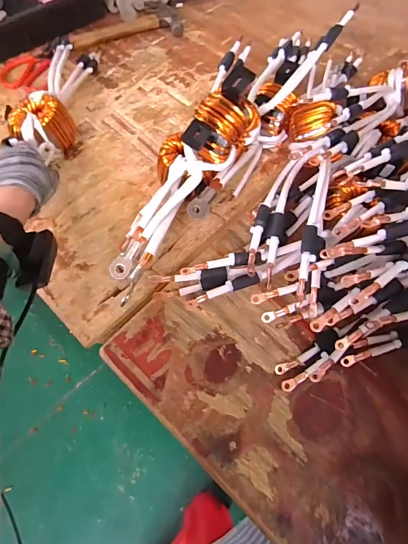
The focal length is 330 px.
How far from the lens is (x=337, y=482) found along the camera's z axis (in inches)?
13.38

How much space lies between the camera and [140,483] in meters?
0.947

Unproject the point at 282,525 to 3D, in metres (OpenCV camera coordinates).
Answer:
(0.075, 0.241, 0.323)

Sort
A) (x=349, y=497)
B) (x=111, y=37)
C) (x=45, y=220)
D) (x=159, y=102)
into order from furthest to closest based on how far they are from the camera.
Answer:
(x=111, y=37), (x=159, y=102), (x=45, y=220), (x=349, y=497)

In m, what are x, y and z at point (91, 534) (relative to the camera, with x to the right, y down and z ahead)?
(-0.298, 0.693, 0.895)

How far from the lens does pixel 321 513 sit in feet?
1.075

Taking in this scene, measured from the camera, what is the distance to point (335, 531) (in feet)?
1.058

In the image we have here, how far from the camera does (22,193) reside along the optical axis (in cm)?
36.2

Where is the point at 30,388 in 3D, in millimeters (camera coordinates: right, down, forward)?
(-540, 361, 1043)

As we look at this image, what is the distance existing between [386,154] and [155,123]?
0.359 meters

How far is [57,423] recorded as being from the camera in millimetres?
1017

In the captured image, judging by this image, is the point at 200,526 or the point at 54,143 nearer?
the point at 54,143

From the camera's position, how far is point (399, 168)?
0.397 meters

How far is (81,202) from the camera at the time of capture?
481 millimetres

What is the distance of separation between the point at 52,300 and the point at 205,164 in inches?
9.98

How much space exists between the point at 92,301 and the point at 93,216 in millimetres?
130

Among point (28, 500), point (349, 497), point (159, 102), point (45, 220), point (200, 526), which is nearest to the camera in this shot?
point (349, 497)

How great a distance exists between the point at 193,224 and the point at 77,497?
90.4cm

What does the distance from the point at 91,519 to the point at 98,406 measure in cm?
28.3

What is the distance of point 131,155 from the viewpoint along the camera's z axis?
0.518 metres

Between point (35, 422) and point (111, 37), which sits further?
point (35, 422)

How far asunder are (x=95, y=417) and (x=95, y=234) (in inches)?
30.61

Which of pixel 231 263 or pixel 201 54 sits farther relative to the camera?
pixel 201 54
